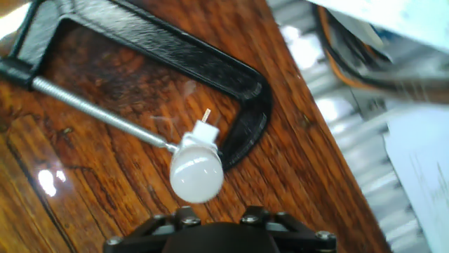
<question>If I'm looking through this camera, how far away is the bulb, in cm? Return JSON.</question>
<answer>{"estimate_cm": 28.6}</answer>
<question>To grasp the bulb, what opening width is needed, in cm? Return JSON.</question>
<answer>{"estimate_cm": 4.7}</answer>
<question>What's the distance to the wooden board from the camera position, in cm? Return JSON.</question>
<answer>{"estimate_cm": 38.7}</answer>
